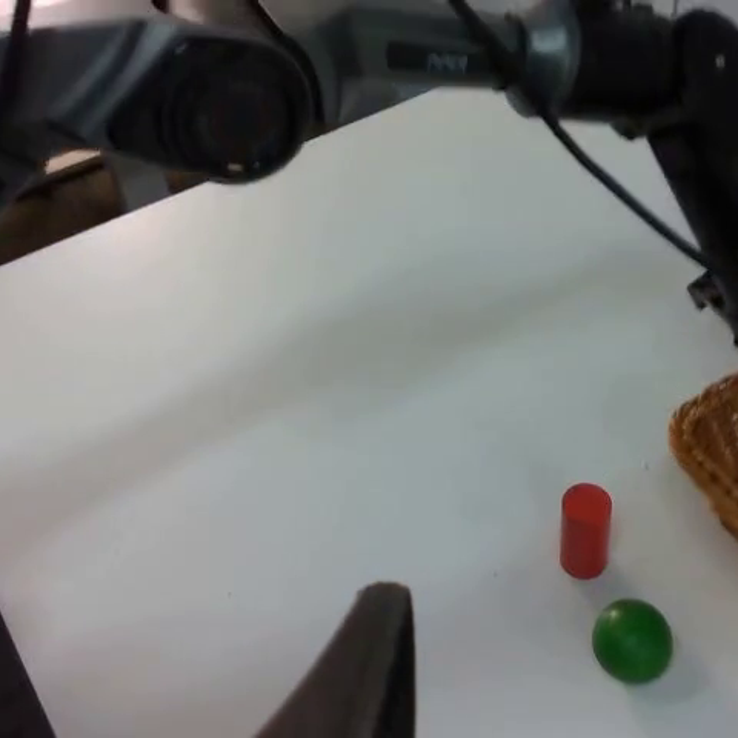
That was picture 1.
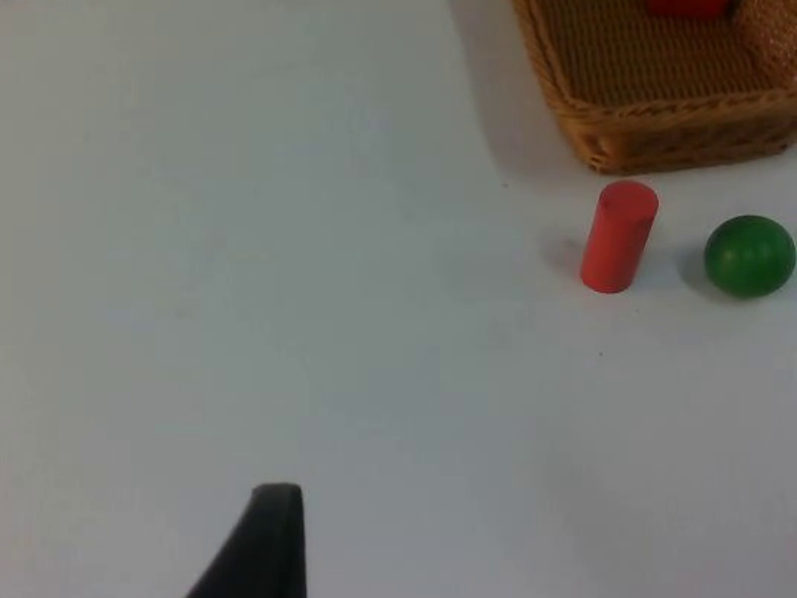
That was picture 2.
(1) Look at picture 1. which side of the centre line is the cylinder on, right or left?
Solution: Right.
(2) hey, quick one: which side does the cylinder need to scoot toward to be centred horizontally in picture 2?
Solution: Left.
